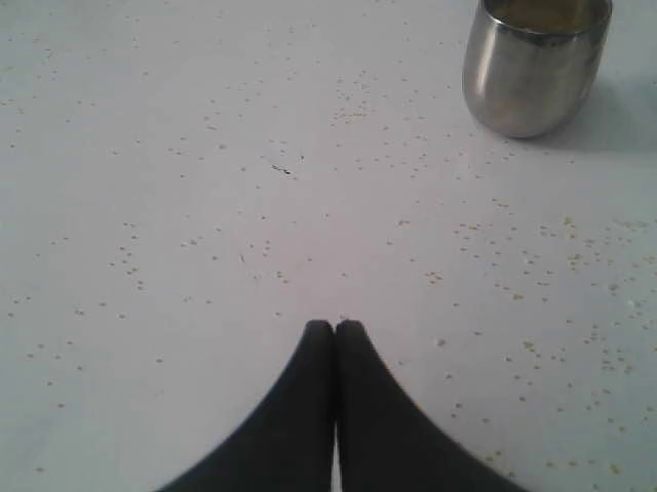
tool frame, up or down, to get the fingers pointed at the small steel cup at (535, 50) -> up
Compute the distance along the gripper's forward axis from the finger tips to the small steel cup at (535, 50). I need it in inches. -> around 7.1 inches
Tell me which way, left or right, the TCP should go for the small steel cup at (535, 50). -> right
